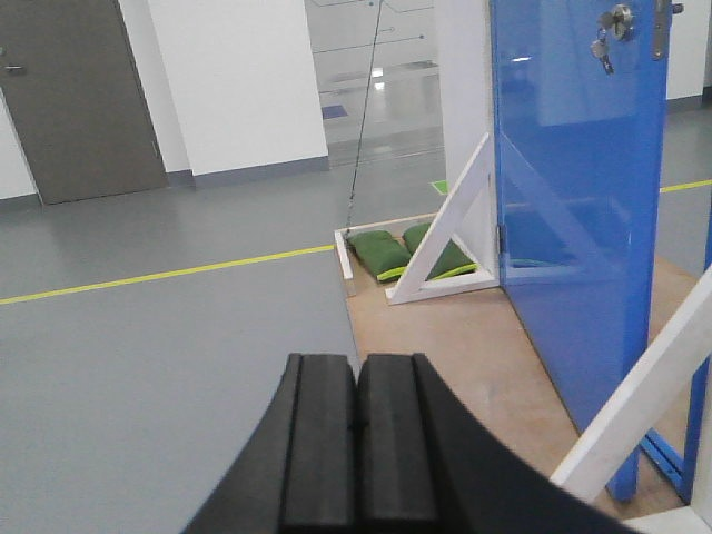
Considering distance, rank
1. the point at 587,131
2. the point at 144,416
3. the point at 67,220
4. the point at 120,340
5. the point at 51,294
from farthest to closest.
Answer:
the point at 67,220 → the point at 51,294 → the point at 120,340 → the point at 144,416 → the point at 587,131

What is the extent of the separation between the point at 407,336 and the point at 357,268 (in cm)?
56.6

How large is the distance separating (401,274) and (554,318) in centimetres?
80.6

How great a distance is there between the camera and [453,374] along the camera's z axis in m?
1.543

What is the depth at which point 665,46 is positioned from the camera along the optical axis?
2.419 ft

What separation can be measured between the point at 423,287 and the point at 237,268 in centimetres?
94.0

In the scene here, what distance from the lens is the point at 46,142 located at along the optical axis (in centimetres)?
398.6

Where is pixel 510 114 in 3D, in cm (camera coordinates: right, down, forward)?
(44.3, -37.9, 155.4)

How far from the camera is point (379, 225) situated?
2.501 metres

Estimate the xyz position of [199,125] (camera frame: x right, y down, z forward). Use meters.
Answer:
(-1.033, -0.846, 3.782)

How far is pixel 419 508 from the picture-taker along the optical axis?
8.0 centimetres

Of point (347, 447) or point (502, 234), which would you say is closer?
point (347, 447)

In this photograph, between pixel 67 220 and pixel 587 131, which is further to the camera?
pixel 67 220

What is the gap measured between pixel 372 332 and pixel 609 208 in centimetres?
98.0

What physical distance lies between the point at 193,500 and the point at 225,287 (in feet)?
3.698

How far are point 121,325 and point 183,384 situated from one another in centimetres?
57.2

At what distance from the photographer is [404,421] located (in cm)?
9.7

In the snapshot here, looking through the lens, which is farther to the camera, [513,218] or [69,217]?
[69,217]

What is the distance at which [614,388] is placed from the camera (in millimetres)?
1019

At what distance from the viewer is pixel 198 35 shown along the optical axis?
3.592 m

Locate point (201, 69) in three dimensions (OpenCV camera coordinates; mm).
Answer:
(-984, -1183, 3662)

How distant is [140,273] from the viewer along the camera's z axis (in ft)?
8.638

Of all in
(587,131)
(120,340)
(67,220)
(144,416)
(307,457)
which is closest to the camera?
(307,457)
